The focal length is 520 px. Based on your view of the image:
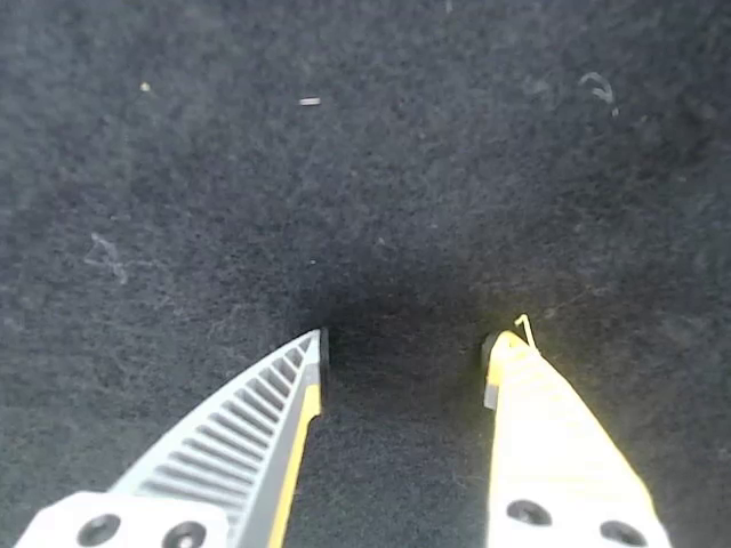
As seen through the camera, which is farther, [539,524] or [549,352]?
[549,352]

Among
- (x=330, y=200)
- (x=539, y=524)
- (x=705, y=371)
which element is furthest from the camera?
(x=705, y=371)

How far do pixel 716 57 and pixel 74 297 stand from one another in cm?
12.6

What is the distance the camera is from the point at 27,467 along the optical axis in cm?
13.8

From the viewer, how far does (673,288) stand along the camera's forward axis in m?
0.107

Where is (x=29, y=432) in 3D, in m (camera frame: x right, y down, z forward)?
(-0.082, 0.041, 0.131)

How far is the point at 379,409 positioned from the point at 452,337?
0.027 m

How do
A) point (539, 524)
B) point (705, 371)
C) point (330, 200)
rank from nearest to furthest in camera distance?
point (539, 524), point (330, 200), point (705, 371)

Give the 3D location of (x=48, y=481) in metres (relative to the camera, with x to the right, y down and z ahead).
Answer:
(-0.083, 0.058, 0.141)

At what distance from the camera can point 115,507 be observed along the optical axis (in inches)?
2.76

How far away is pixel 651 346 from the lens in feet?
0.377

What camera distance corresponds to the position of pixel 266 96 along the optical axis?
0.286ft

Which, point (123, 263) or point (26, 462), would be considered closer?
point (123, 263)

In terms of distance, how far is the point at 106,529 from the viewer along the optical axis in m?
0.069

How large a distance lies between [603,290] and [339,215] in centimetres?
5.6

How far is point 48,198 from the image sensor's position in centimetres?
9.7

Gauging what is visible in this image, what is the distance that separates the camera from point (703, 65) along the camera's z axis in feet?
0.275

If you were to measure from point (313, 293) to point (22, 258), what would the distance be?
5.9 centimetres

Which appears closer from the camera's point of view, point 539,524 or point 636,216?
point 539,524

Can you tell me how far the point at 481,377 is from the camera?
0.391 ft

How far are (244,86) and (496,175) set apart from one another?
0.046m

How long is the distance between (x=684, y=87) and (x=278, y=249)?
0.250ft

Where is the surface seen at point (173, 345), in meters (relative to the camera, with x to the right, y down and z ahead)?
(-0.040, 0.017, 0.116)
